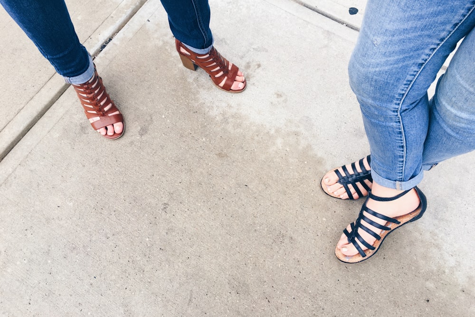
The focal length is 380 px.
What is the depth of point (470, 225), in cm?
86.9
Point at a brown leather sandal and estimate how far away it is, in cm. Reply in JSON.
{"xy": [98, 104], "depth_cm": 98.0}
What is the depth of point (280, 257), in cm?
86.6
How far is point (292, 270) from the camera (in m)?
0.85
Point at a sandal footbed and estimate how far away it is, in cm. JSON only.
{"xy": [386, 233], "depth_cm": 82.7}
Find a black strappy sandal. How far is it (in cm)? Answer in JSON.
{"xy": [385, 228], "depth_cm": 81.5}
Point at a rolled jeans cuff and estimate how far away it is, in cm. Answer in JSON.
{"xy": [397, 183], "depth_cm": 70.1}
